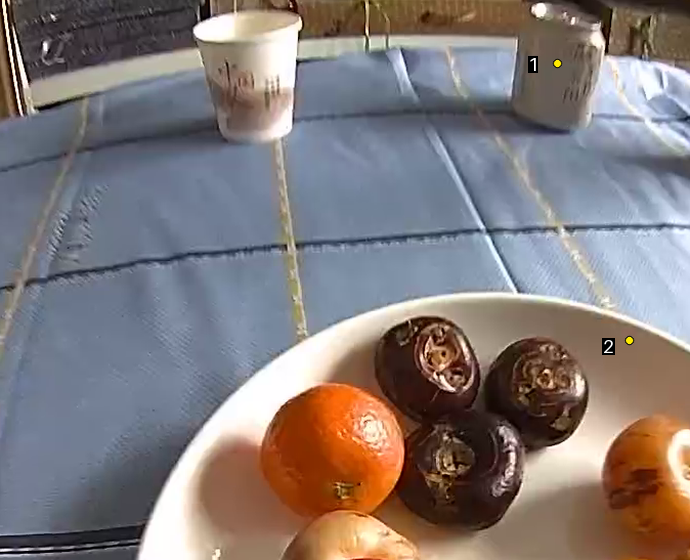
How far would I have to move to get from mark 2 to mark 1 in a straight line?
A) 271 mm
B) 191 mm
A)
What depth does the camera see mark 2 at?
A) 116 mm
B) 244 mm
B)
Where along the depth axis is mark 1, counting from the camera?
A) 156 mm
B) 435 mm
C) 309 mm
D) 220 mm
B)
